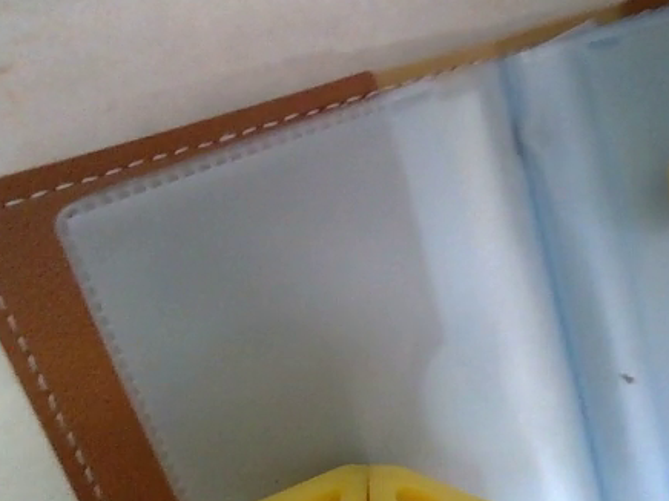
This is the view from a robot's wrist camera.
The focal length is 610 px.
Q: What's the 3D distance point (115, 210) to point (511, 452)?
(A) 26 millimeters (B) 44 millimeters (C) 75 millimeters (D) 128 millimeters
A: (C)
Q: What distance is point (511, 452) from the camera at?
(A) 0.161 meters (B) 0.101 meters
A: (B)
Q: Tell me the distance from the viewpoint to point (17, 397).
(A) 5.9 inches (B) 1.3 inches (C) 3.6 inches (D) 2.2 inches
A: (C)
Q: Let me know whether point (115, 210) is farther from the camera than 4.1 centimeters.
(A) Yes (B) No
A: (A)
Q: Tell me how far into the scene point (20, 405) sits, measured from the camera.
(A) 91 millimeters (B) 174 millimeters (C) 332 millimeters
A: (A)
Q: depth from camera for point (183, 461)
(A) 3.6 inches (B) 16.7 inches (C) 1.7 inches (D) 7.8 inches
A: (A)
